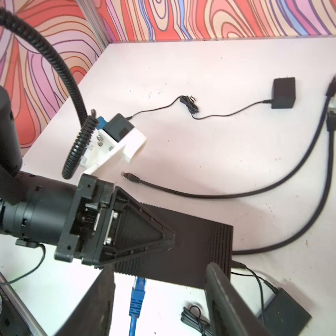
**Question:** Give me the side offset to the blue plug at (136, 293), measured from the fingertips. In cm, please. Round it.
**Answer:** Approximately 2cm to the left.

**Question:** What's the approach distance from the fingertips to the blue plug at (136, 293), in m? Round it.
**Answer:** Around 0.05m forward.

